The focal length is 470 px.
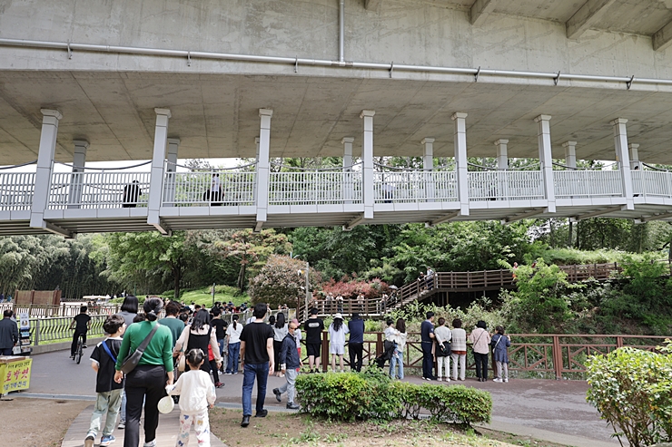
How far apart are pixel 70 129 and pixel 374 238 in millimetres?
24310

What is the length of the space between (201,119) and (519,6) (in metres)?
10.6

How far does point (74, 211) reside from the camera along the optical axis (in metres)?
13.1

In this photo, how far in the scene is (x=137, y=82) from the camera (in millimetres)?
12664

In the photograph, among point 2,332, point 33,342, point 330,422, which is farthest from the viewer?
point 33,342

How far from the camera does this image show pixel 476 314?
863 inches

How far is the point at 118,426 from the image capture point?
665 cm

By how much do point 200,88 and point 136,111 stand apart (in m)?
2.67

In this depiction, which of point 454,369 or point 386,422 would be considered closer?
point 386,422

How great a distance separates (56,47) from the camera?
1178cm

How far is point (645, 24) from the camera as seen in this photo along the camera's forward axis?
14.9m

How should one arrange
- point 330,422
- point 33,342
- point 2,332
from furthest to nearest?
point 33,342 → point 2,332 → point 330,422

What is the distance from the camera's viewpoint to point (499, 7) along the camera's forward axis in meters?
14.1

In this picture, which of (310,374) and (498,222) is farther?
(498,222)

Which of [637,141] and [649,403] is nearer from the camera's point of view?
[649,403]

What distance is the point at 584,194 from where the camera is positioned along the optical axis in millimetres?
15773

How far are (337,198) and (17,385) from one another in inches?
360

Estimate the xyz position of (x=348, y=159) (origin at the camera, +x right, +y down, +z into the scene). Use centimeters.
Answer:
(45, -237, 1714)

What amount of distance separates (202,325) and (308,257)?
29.3 m

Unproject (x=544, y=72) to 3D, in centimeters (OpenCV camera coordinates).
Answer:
(629, -455, 1405)

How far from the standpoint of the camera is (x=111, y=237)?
4022 centimetres

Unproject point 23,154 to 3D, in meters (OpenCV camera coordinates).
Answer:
(-12.24, -2.70, 18.22)

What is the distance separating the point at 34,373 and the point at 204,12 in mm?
10743
